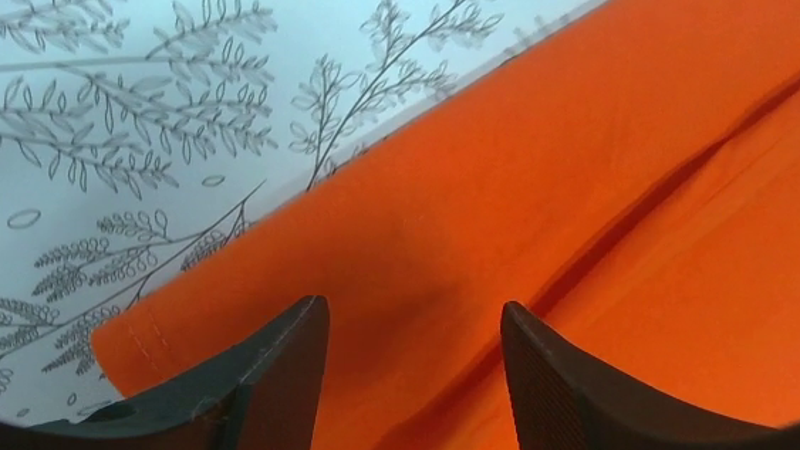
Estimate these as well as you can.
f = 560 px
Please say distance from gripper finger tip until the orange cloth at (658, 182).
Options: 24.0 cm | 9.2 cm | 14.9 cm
9.2 cm
